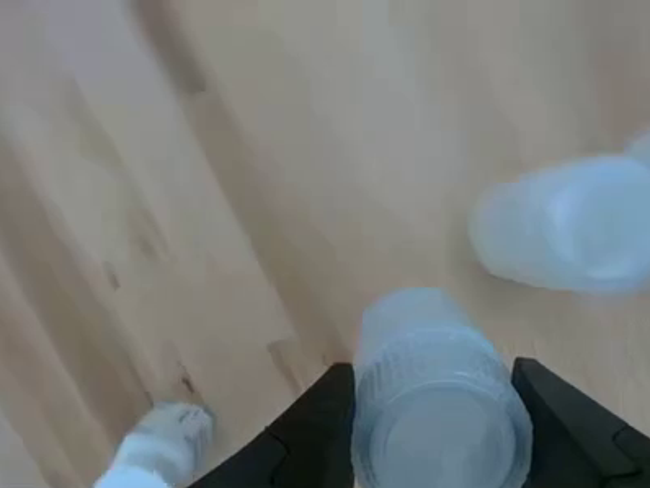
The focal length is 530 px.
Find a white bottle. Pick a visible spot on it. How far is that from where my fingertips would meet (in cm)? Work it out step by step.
Where the fingertips would meet: at (415, 387), depth: about 10.9 cm
White bottle: at (436, 431), depth: about 8.5 cm
Ahead = object depth - fingertip depth = 8.5 - 10.9 = -2.4 cm
Right of the fingertips: about 0.1 cm
Down from the fingertips: about 0.3 cm
Distance = sqrt(ahead^2 + right^2 + down^2) = sqrt((-2.4)^2 + 0.1^2 + 0.3^2) = 2.4 cm
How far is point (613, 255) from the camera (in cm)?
11.7
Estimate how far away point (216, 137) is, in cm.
30.1
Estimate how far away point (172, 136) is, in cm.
29.9
